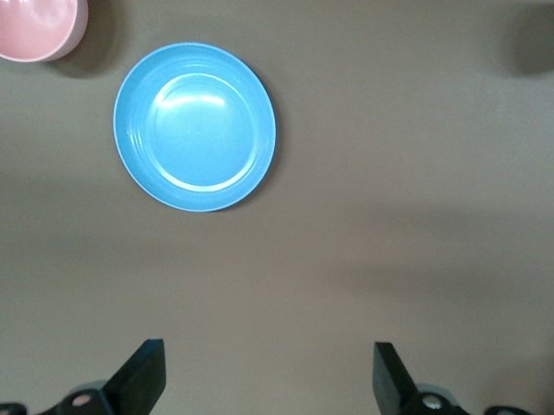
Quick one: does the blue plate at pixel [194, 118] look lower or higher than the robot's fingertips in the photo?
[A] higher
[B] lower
A
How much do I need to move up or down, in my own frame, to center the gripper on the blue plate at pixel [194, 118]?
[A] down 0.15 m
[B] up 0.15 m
B
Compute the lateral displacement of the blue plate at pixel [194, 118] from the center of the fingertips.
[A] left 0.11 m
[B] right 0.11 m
A
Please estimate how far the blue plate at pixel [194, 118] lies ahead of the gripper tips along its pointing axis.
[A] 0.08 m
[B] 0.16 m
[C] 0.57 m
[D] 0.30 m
D
